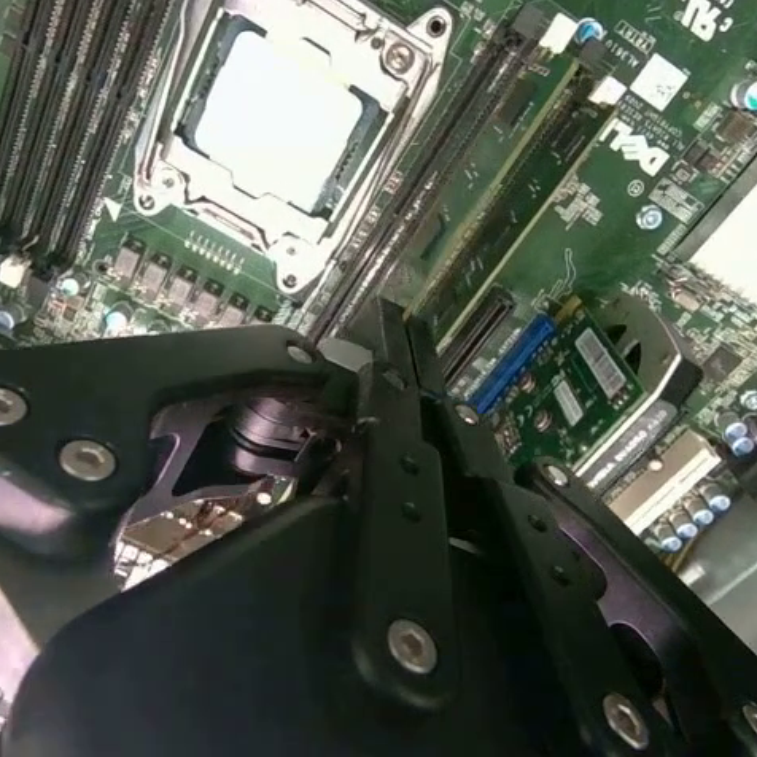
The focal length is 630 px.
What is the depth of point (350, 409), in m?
0.12
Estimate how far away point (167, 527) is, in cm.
26.2
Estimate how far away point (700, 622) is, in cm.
9.7
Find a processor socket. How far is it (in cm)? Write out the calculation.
Location: (298, 97)
Endpoints: (171, 81), (396, 162)
Size in the image = √((396 − 171)² + (162 − 81)²) = 239 px
True size ≈ 7.4 cm
Distance = focal length × true size / size in the image = 630 × 7.4 / 239 = 19.5 cm
